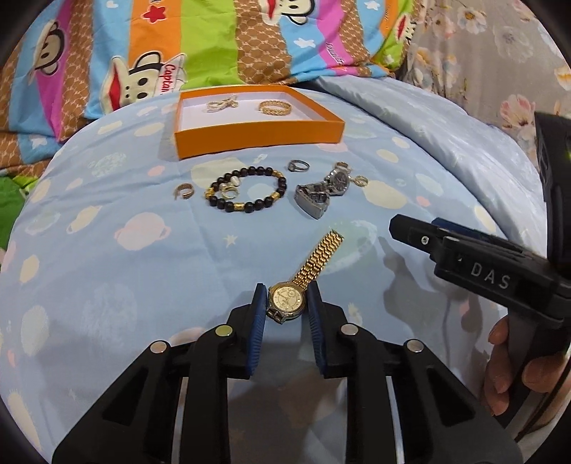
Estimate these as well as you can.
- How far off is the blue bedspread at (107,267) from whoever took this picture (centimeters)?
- The camera is 12.2 cm from the blue bedspread at (107,267).
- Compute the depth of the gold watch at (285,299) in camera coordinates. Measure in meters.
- 0.122 m.
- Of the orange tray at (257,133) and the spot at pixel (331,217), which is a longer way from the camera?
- Looks like the orange tray at (257,133).
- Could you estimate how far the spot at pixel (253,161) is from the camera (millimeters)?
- About 218 mm from the camera.
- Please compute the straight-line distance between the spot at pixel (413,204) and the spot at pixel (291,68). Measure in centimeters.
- My estimate is 49.4 cm.
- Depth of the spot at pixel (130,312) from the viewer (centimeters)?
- 10.6 cm, roughly.
